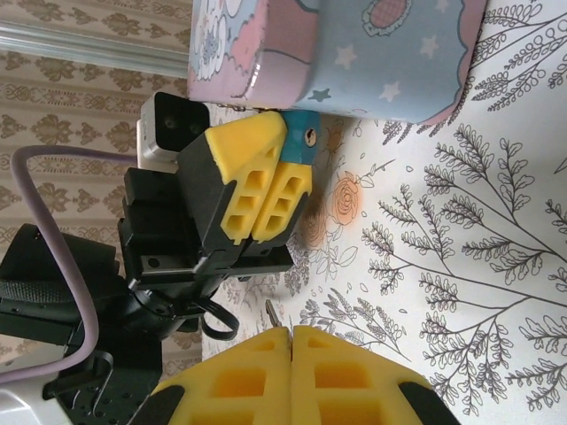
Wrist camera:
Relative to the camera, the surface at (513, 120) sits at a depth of 103mm.
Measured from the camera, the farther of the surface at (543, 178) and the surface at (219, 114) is the surface at (219, 114).
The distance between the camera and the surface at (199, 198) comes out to 174mm.
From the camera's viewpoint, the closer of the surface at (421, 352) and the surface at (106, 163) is the surface at (421, 352).
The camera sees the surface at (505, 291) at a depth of 105mm.
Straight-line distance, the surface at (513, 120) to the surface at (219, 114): 486mm.
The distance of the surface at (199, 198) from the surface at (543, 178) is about 139mm.
